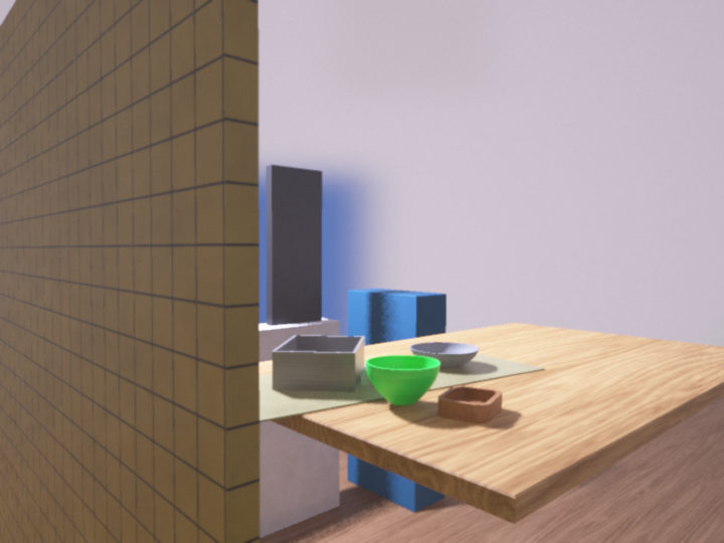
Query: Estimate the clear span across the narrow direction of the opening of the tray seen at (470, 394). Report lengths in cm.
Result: about 6.0 cm
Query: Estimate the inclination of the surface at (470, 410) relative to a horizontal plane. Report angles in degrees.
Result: about 90 deg
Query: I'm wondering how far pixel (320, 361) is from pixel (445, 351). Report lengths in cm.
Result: about 35.3 cm
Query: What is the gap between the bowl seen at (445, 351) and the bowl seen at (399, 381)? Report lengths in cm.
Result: about 16.4 cm
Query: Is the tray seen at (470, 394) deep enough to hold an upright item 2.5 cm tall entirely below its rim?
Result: no
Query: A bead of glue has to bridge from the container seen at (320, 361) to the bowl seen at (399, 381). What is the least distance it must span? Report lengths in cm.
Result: about 3.4 cm
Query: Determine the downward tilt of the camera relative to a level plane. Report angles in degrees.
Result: about 2 deg
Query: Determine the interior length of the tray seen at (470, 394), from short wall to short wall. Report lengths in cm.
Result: about 7.7 cm
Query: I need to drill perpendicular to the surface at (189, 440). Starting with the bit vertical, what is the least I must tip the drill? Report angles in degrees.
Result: about 90 deg
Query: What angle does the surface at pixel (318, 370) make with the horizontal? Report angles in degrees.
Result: about 90 deg
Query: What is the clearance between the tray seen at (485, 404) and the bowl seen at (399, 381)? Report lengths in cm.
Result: about 1.9 cm
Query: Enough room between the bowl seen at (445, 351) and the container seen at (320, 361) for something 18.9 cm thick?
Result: no
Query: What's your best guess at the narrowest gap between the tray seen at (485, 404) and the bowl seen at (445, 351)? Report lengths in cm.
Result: about 18.8 cm
